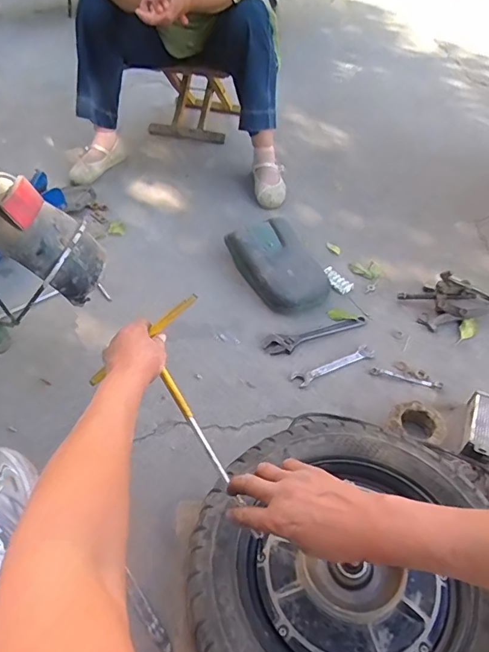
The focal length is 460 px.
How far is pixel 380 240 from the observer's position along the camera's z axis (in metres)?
1.27

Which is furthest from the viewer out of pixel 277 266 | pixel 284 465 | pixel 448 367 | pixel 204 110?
pixel 204 110

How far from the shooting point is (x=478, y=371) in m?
0.94

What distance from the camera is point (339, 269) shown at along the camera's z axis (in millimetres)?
1149

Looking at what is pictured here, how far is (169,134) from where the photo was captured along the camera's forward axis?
155.1 cm

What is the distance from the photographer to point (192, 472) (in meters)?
0.78

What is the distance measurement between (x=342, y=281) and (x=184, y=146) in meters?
0.78

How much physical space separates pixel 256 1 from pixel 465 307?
32.48 inches

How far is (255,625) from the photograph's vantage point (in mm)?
498

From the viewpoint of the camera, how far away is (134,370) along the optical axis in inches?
18.17

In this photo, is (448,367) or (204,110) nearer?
(448,367)

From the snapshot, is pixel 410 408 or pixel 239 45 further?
pixel 239 45

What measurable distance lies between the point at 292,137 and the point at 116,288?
0.81 meters

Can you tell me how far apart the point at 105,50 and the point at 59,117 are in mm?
606

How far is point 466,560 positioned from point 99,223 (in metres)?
1.18

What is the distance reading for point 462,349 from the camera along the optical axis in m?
1.00

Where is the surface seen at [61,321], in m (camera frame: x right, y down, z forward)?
(-0.416, -0.009, 1.021)

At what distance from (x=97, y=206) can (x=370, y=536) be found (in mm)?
1175

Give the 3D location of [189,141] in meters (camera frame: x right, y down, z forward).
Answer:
(-0.184, -0.609, 1.544)

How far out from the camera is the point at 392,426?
812 mm

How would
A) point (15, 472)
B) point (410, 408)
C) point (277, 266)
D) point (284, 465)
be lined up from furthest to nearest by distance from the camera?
point (277, 266) > point (410, 408) > point (15, 472) > point (284, 465)

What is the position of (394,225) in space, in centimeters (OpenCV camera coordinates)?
(40.9, -27.3, 128.7)

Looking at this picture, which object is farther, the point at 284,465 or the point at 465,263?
the point at 465,263
